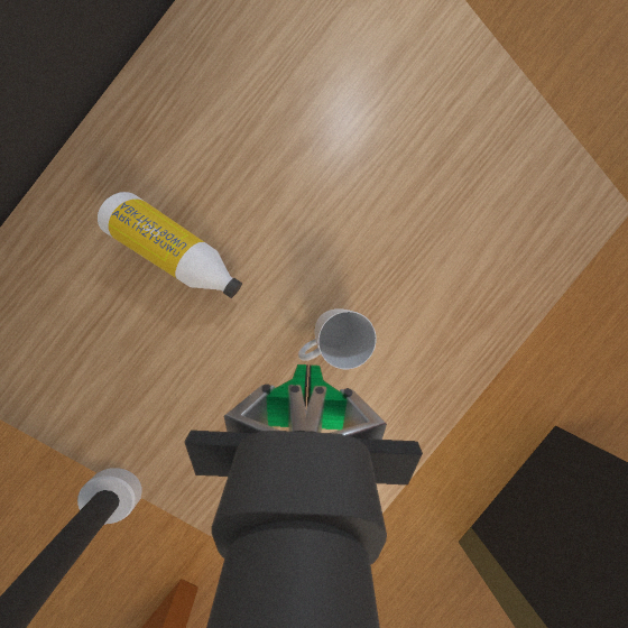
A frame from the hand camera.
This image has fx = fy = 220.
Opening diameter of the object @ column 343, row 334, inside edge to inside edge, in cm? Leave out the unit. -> 8.0
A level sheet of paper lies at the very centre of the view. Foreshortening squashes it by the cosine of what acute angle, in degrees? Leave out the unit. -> 8
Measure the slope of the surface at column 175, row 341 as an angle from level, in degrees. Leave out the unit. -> 0
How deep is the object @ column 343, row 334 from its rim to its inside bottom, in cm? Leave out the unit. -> 9.2
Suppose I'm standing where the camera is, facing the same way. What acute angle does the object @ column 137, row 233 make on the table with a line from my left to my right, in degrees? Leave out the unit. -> 35
